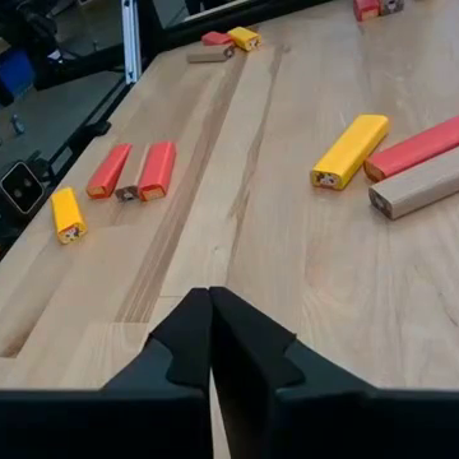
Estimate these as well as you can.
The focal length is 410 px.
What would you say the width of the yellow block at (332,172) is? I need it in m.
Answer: About 0.023 m
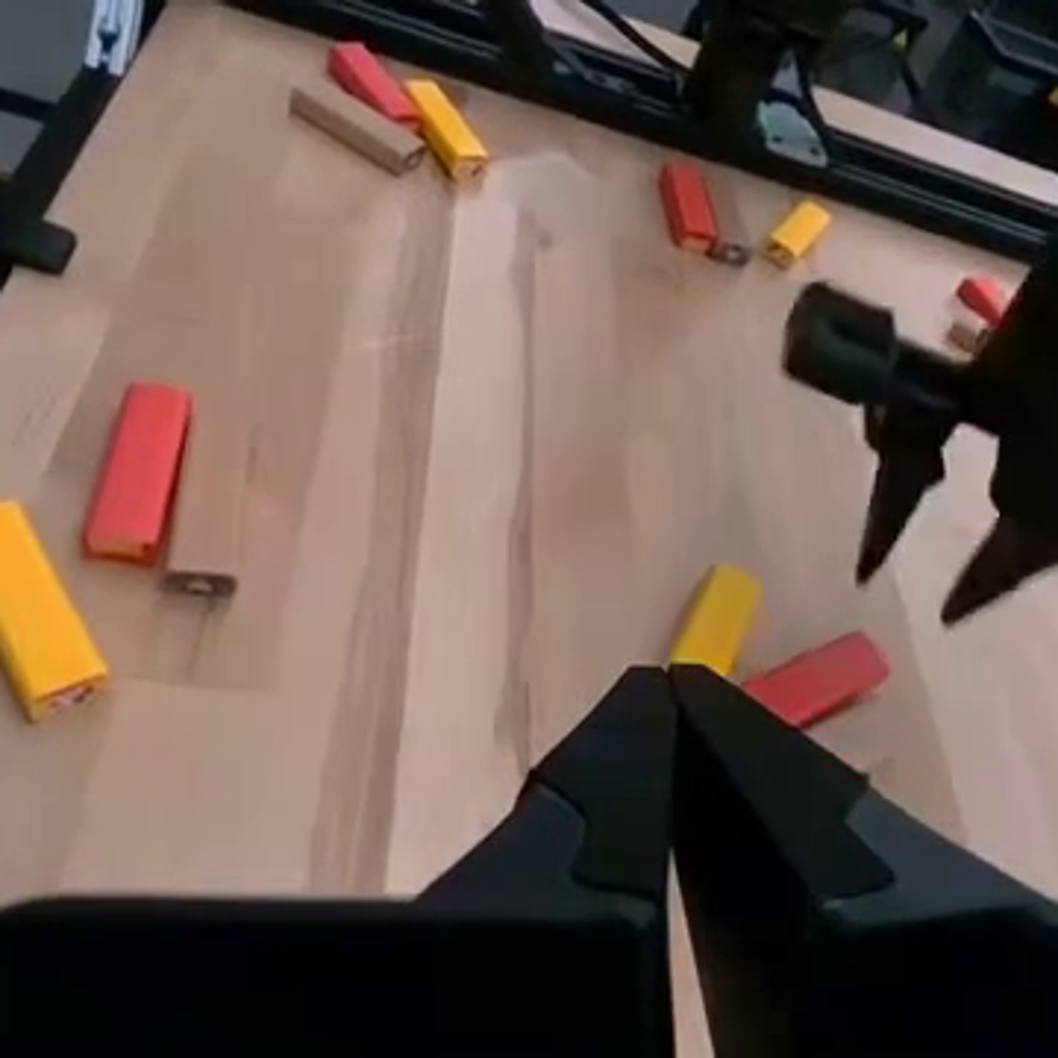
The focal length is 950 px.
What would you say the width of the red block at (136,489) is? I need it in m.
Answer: About 0.025 m
